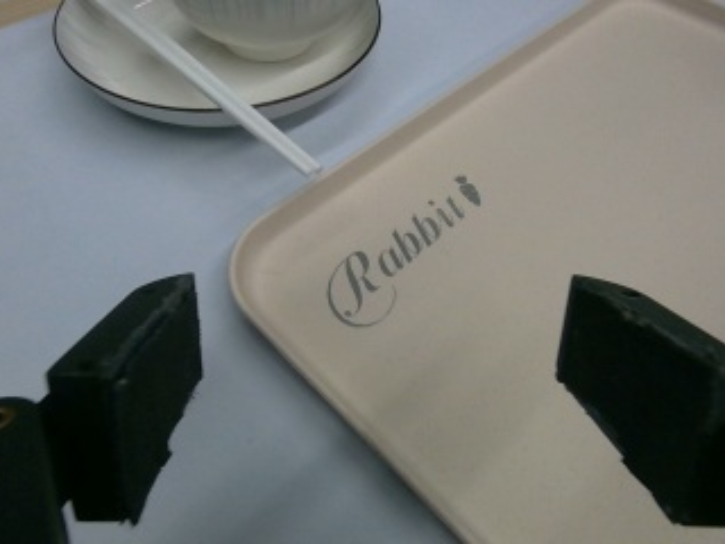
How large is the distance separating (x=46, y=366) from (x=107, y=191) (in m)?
0.09

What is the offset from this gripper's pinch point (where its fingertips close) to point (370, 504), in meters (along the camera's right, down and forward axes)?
(-0.001, 0.073, 0.056)

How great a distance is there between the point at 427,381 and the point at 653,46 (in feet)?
0.96

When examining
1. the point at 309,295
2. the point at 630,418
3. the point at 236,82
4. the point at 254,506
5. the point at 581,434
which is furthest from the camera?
the point at 236,82

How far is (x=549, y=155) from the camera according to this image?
270 mm

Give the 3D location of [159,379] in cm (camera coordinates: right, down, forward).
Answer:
(-3.2, 1.7, 7.6)

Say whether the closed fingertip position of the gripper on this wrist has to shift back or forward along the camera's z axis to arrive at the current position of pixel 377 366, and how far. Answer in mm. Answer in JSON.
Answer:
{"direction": "forward", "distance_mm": 83}

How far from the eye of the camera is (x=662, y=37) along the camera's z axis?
1.119 ft

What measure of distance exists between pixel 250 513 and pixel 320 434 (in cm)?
3.6

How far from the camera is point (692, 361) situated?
7.2 cm

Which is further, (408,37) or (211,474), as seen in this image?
(408,37)

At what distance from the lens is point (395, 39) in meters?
0.33

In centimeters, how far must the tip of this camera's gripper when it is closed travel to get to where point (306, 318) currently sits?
9.7

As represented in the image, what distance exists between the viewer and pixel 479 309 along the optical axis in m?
0.21

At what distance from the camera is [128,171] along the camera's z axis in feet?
0.81

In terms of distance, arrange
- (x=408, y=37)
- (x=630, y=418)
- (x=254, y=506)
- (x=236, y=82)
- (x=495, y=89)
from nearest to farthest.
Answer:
(x=630, y=418)
(x=254, y=506)
(x=236, y=82)
(x=495, y=89)
(x=408, y=37)

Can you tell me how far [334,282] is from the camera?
217 millimetres

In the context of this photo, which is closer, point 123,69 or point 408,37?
point 123,69

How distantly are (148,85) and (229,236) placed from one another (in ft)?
0.38

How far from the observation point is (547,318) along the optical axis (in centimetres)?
21.5

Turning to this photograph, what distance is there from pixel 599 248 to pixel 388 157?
11.2 centimetres

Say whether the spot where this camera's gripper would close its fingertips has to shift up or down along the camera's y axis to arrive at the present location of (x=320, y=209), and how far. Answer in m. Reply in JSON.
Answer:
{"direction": "up", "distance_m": 0.038}

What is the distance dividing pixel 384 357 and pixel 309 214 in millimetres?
79

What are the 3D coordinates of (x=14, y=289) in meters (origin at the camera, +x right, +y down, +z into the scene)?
(-0.152, 0.007, 0.206)

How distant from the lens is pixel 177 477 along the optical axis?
0.562 feet

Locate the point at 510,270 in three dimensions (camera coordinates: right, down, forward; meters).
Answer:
(0.067, 0.000, 0.227)

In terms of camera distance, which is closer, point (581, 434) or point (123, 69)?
point (581, 434)
